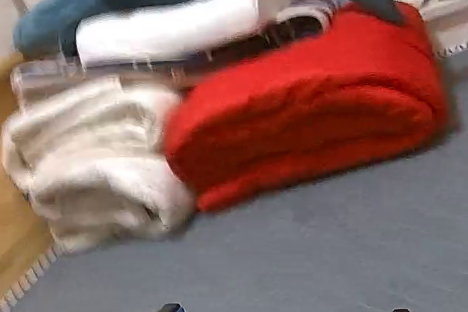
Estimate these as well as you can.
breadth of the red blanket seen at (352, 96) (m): 0.26
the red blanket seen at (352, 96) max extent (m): 0.59
